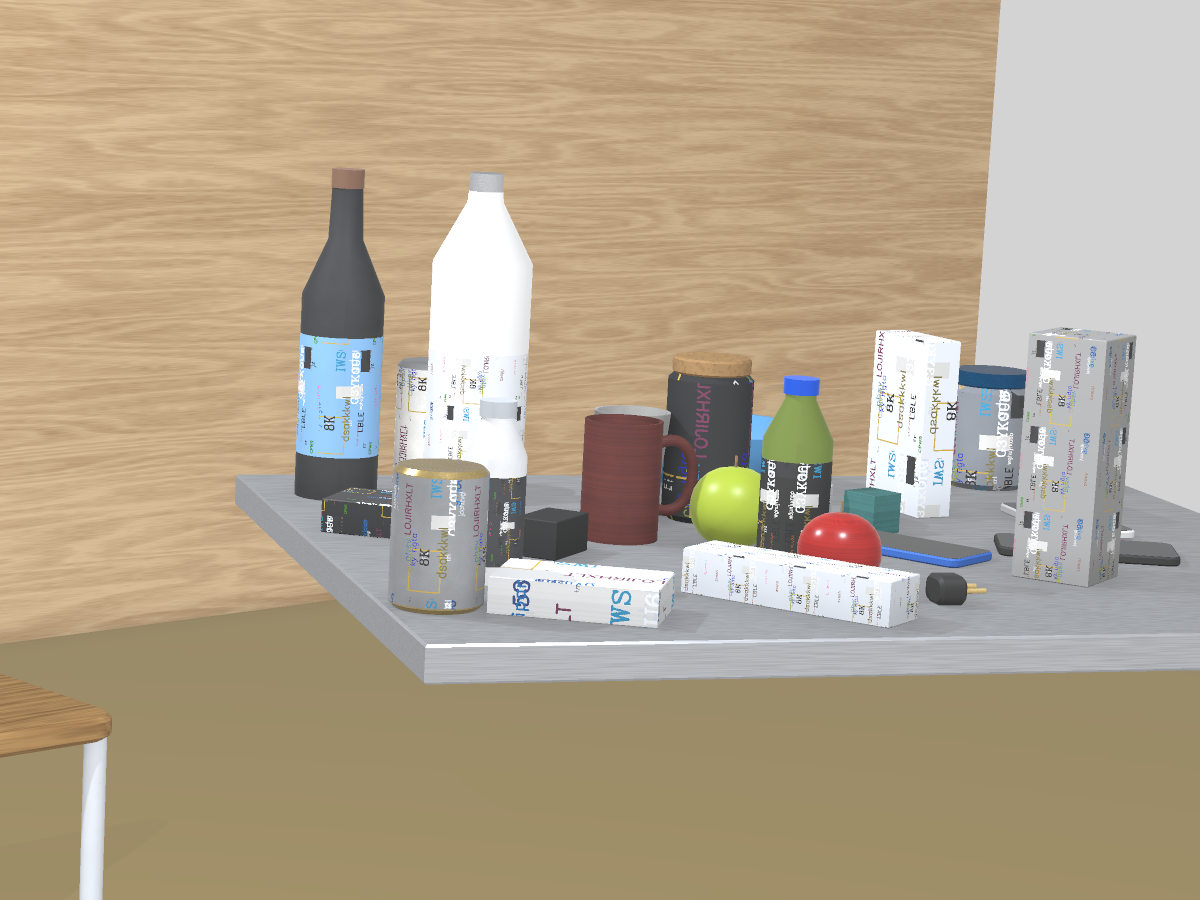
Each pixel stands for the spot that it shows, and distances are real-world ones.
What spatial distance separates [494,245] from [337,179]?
20.2 centimetres

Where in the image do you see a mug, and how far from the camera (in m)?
(628, 477), 2.671 m

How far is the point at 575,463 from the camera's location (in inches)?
284.59

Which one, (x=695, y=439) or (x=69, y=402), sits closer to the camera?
(x=695, y=439)

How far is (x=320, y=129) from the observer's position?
21.486 ft

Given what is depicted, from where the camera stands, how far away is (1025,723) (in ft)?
19.53

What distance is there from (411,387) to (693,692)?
10.690ft

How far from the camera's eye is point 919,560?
2.67m

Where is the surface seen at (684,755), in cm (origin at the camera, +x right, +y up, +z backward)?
(15.2, -55.0, -556.6)

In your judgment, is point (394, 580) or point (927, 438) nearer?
point (394, 580)

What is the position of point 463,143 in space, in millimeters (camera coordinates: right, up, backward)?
(-302, 678, -6839)

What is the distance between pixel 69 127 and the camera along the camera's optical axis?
20.024 ft

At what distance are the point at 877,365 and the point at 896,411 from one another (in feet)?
0.18

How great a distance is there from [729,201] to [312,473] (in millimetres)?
4722

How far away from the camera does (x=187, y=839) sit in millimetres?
4870

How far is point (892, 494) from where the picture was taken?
2801mm

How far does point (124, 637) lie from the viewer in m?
6.28

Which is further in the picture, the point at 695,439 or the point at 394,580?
the point at 695,439
